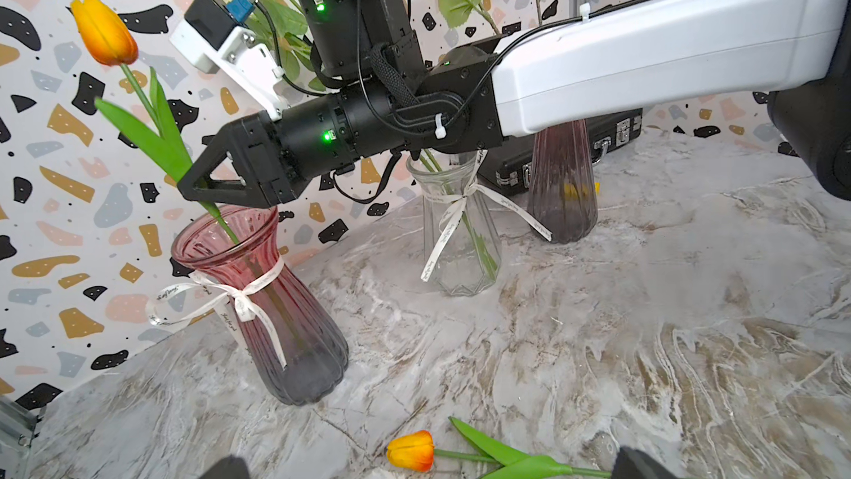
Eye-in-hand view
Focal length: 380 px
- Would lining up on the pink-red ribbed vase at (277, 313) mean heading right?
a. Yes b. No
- b
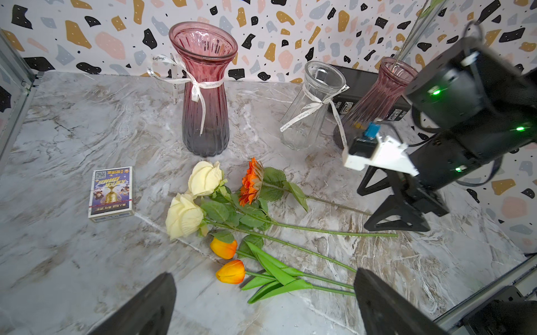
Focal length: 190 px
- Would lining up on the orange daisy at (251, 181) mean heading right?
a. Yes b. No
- b
